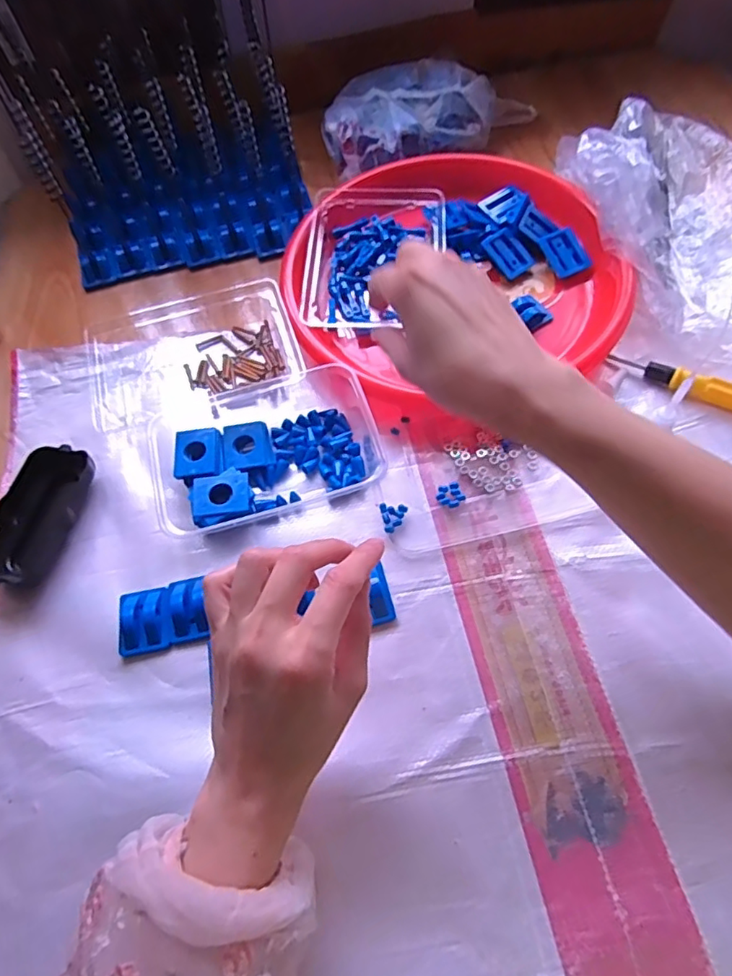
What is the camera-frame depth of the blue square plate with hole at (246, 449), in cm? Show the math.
Edges: (223, 451), (274, 451)
Physical size across the view ~ 4.1 cm
Size in the image = 274 - 223 = 51 px
Focal length ~ 570 px
Distance = focal length * physical size / size in the image = 570 * 4.1 / 51 = 45.8 cm
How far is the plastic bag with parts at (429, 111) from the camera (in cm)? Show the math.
Edges: (328, 155), (535, 110)
Physical size across the view ~ 22.6 cm
Size in the image = sqrt((535 - 328)**2 + (155 - 110)**2) = 212 px
Distance = focal length * physical size / size in the image = 570 * 22.6 / 212 = 60.8 cm
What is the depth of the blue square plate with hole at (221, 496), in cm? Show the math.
Edges: (189, 494), (253, 494)
Physical size across the view ~ 4.7 cm
Size in the image = 253 - 189 = 64 px
Distance = focal length * physical size / size in the image = 570 * 4.7 / 64 = 41.9 cm
